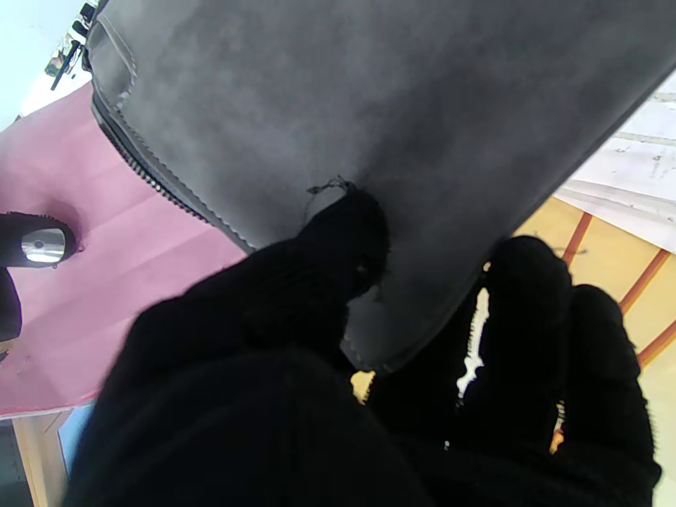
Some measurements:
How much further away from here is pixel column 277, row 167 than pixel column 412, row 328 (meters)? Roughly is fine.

0.03

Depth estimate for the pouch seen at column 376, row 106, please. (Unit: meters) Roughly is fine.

0.13

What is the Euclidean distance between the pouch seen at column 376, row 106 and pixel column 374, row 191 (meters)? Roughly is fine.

0.03

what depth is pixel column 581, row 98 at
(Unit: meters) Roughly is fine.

0.11

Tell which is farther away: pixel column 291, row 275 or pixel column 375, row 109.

pixel column 375, row 109

